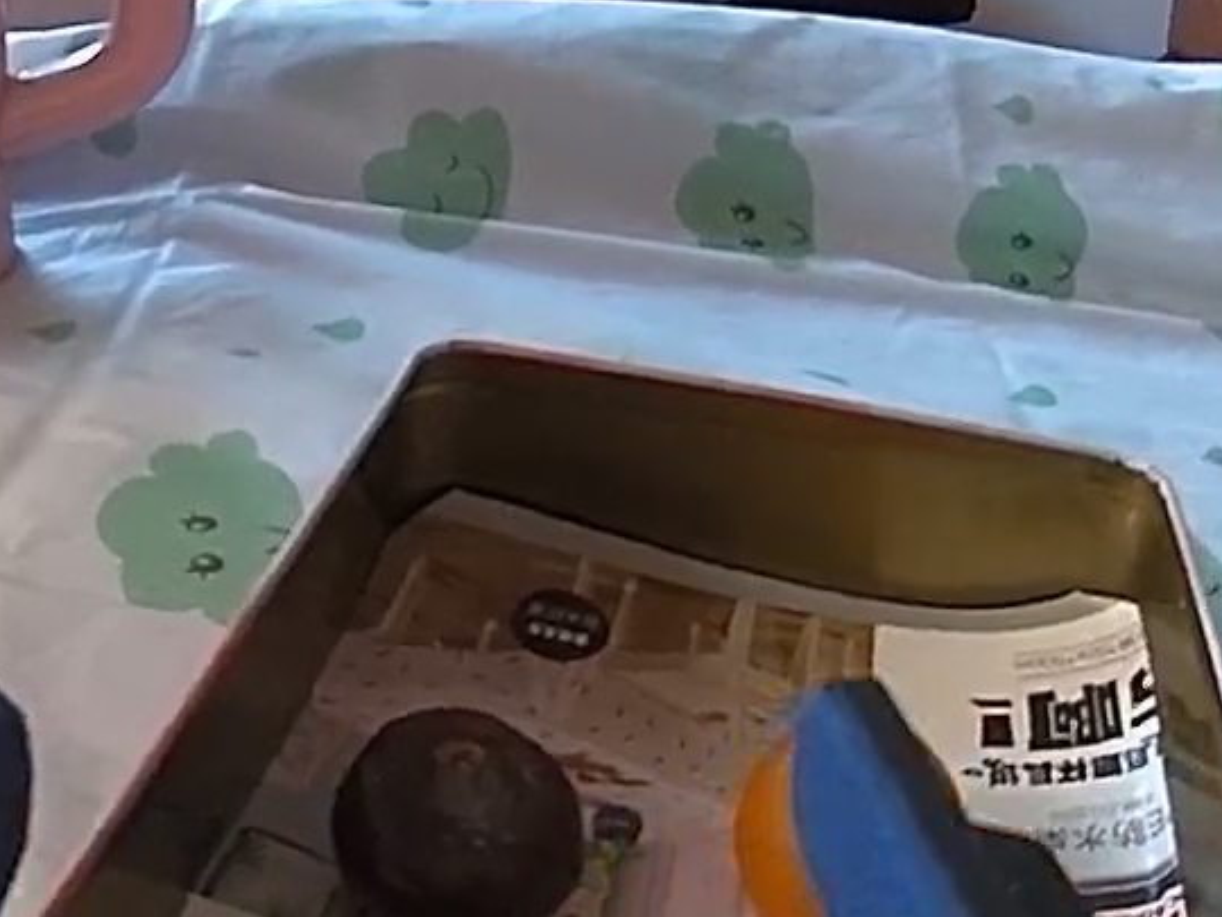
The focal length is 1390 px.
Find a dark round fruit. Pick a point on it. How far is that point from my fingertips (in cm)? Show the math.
Where the fingertips would meet: at (402, 708), depth ≈ 13.1 cm
Dark round fruit: at (449, 816), depth ≈ 19.0 cm
Ahead = object depth - fingertip depth = 19.0 - 13.1 = 5.9 cm
Right of the fingertips ≈ 0.7 cm
Down from the fingertips ≈ 3.2 cm
Distance = √(ahead² + right² + down²) = √(5.9² + 0.7² + 3.2²) = 6.7 cm
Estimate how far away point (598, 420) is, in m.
0.271
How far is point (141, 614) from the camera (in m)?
0.262
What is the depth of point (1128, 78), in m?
0.444
